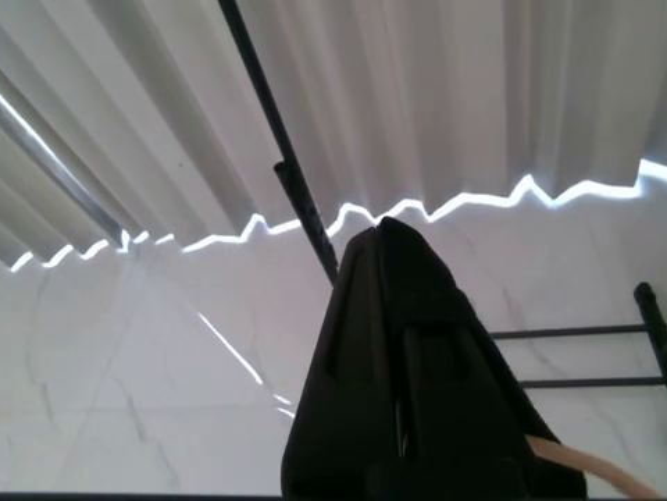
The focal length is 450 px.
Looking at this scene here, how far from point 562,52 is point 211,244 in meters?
1.284

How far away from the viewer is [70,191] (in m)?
1.665

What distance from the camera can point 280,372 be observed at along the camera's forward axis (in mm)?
1346

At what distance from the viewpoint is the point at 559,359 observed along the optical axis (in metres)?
1.149

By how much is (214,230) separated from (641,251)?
1.388 m

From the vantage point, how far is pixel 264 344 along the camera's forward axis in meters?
1.418

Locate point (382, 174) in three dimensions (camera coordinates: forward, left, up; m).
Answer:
(1.424, -0.157, 0.237)

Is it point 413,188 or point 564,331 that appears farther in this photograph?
point 413,188

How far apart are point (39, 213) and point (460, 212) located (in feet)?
5.187

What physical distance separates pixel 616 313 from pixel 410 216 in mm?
667

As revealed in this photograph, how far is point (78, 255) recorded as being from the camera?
188.8cm

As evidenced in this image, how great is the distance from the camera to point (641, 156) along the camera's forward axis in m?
1.254

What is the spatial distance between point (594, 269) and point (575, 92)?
19.59 inches

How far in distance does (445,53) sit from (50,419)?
161.3cm

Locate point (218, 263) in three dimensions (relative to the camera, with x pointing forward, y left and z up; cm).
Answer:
(166.9, 41.9, -5.0)

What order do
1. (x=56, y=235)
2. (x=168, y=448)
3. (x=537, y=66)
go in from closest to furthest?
(x=537, y=66) < (x=168, y=448) < (x=56, y=235)

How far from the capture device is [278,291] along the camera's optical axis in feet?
5.005

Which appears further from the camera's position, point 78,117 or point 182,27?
point 78,117

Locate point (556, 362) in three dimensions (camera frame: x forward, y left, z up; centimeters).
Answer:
(114.9, -57.8, -29.1)

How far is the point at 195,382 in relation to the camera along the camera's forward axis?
1405 mm

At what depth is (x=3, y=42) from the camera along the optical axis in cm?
123.8

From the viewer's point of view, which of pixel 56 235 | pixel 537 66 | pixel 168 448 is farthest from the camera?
pixel 56 235
